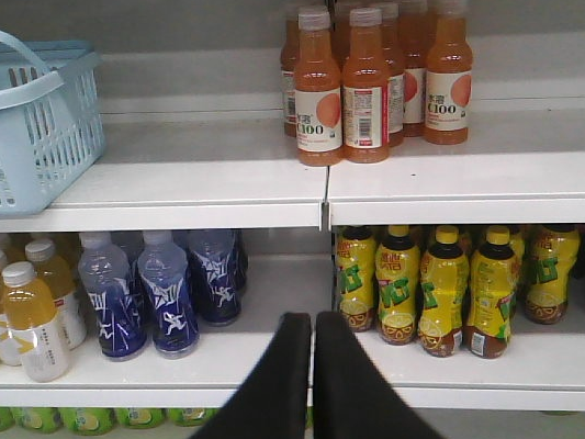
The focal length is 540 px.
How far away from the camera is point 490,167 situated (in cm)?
71.0

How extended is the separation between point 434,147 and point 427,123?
41 mm

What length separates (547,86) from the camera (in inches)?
35.38

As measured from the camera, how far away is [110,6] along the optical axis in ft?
3.02

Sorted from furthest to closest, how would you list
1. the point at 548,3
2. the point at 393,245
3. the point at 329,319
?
the point at 548,3, the point at 393,245, the point at 329,319

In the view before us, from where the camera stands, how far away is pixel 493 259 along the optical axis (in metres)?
0.74

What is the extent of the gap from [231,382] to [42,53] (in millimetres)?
549

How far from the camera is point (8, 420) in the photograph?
3.590 ft

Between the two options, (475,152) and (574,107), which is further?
(574,107)

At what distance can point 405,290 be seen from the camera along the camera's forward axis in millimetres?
809

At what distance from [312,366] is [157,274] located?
0.73m

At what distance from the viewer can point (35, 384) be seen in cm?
84.2

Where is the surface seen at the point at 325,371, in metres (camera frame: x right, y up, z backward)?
(0.006, -0.026, -0.092)

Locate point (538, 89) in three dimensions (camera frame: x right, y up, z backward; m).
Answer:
(0.413, 0.219, -0.902)

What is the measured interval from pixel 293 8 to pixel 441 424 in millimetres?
787

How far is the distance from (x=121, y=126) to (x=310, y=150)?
40.0 cm

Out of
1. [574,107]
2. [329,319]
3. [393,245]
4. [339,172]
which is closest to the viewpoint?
[329,319]

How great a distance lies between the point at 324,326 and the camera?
11.1cm

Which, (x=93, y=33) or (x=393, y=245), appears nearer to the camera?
(x=393, y=245)

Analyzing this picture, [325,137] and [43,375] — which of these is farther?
[43,375]

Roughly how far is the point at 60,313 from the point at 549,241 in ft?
2.44

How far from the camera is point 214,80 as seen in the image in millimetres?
953

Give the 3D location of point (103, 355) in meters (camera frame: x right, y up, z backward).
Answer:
(-0.301, -0.217, -0.887)
